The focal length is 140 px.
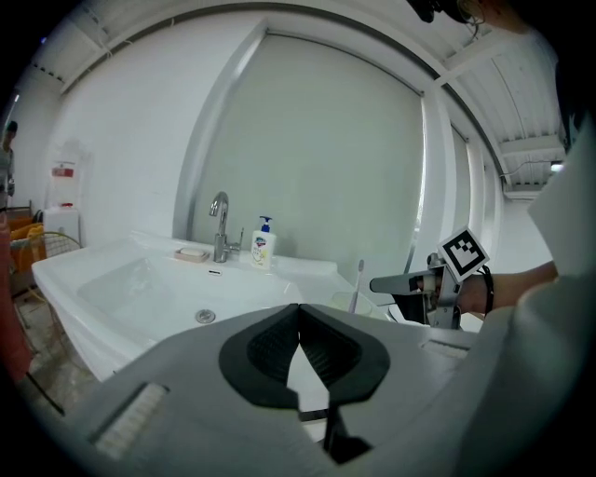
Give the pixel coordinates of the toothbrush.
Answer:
[358,285]

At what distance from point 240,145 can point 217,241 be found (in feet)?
1.656

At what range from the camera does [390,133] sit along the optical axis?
0.799 m

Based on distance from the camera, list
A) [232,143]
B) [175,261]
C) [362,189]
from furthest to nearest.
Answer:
[362,189], [232,143], [175,261]

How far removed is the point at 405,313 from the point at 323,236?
23.58 inches

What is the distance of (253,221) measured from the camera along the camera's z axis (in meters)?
0.683

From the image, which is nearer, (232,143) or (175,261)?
(175,261)

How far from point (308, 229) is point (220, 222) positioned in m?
0.440

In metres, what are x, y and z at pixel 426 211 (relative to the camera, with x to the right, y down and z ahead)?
(1.072, -0.217, 0.923)

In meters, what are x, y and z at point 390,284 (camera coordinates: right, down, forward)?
(0.148, 0.075, 0.196)

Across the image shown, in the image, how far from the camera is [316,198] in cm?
73.7

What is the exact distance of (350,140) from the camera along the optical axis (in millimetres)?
738

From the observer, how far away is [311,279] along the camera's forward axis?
1.858ft

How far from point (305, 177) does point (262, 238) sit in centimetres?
42.5

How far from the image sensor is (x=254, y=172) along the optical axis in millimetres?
651

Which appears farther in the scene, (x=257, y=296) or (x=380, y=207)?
(x=380, y=207)

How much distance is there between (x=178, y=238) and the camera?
53.3cm

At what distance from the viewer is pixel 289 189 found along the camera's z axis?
27.53 inches
